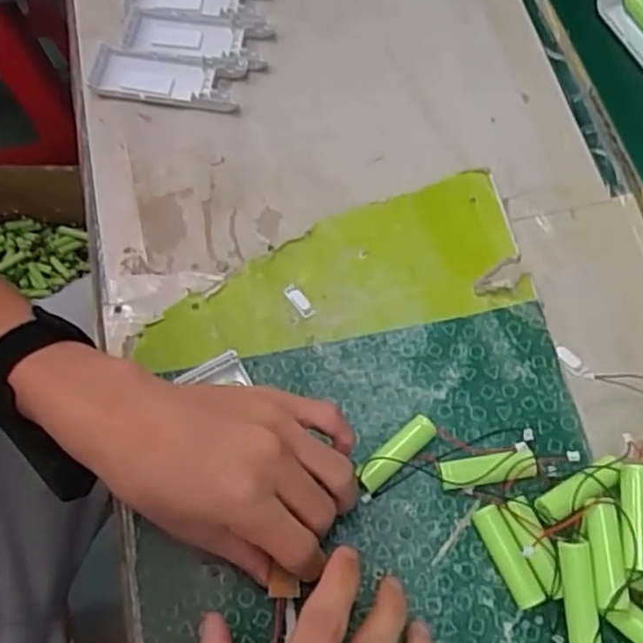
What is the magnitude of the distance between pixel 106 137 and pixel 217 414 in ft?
0.793

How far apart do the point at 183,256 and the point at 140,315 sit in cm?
4.6

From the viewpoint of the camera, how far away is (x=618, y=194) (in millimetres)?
428

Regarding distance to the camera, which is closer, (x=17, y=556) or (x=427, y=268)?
(x=427, y=268)

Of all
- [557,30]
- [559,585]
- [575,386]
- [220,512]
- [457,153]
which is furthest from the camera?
[557,30]

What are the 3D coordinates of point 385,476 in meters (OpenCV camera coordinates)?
(0.033, 0.080, 0.357)

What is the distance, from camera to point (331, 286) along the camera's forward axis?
0.407m

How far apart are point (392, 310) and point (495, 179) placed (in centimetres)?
11.1

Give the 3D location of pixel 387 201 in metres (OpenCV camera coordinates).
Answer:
(0.042, -0.076, 0.427)

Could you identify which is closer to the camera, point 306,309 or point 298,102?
point 306,309

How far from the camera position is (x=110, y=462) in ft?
1.004

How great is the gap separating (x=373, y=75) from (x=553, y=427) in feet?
0.860

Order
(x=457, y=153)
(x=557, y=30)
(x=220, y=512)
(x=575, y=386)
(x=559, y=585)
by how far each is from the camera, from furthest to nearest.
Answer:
(x=557, y=30), (x=457, y=153), (x=575, y=386), (x=559, y=585), (x=220, y=512)

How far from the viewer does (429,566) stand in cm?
35.0

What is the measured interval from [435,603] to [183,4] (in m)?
0.435

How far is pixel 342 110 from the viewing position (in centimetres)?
45.8

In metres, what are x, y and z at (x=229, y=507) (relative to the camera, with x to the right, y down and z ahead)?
(-0.038, 0.077, 0.282)

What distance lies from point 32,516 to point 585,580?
0.408 metres

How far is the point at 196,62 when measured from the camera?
468mm

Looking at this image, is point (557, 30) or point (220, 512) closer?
point (220, 512)

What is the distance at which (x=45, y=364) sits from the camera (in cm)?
32.7

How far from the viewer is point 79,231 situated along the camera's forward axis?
1138mm

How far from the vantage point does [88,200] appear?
1.412 feet
